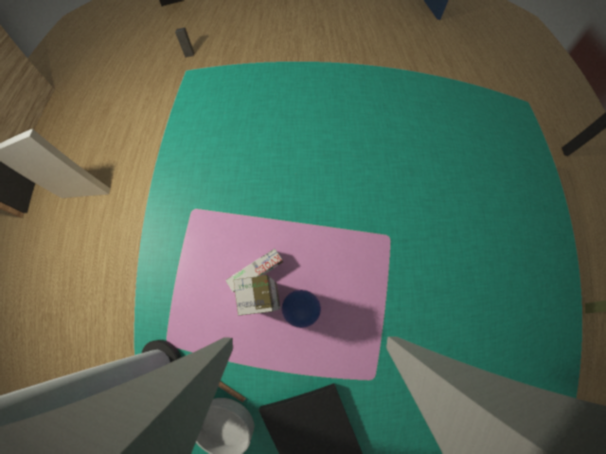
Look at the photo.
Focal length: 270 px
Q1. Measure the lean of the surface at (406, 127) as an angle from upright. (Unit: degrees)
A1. 90°.

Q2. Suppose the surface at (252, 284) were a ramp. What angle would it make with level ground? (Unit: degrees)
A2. 0°.

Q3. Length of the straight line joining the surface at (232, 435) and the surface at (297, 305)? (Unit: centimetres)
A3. 31 centimetres.

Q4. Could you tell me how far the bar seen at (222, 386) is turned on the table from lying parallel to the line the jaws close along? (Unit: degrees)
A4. 32°.

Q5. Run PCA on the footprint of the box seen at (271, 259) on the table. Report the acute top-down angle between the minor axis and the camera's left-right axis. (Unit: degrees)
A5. 54°.

